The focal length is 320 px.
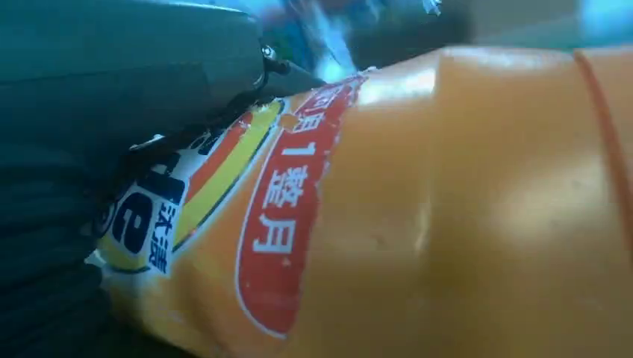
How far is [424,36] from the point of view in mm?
644

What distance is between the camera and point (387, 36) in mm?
651

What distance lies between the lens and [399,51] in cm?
66.1

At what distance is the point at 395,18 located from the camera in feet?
2.09

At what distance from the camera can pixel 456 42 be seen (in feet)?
2.14

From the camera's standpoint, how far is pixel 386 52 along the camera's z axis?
0.67 meters
